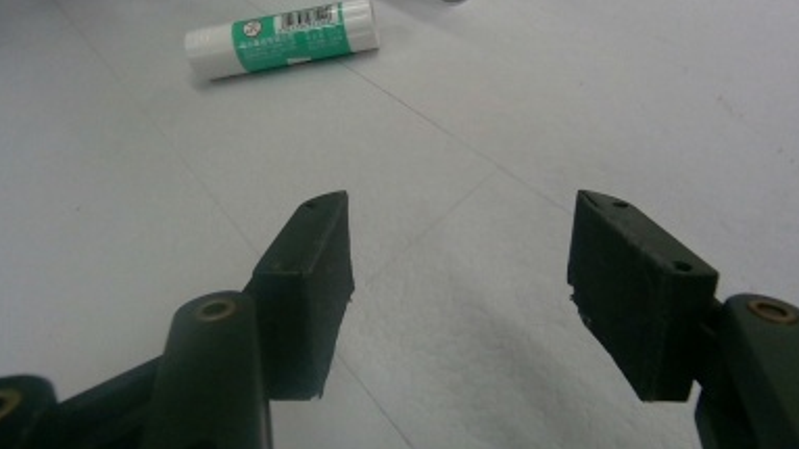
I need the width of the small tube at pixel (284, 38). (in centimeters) 2.4
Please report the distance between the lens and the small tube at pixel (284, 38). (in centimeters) 22.4
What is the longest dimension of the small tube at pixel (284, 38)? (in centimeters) 9.5
